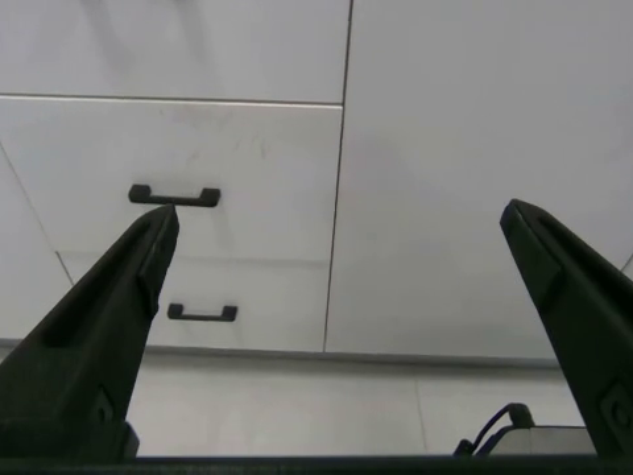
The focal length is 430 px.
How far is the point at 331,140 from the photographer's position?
46.5 cm

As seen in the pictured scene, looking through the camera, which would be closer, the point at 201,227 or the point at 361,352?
the point at 201,227

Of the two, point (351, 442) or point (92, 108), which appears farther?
point (351, 442)

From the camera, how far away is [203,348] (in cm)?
80.1

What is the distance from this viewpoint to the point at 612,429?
3.47 inches

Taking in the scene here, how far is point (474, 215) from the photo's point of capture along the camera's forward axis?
20.76 inches

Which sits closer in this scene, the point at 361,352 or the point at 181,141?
the point at 181,141

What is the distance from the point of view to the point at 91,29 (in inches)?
15.93

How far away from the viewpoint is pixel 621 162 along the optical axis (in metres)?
0.478

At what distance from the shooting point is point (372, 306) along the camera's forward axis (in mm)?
640

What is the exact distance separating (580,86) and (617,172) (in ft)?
0.410

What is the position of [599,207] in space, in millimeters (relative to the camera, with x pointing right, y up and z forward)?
(336, 35, 519)

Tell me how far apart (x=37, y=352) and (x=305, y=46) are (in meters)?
0.383

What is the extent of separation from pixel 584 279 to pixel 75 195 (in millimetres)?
564

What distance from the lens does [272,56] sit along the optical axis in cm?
41.2

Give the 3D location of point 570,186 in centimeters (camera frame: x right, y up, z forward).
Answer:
(29.0, 5.8, 49.9)

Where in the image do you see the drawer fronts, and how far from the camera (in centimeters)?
(162, 132), 46.8 centimeters

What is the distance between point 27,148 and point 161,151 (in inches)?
6.24
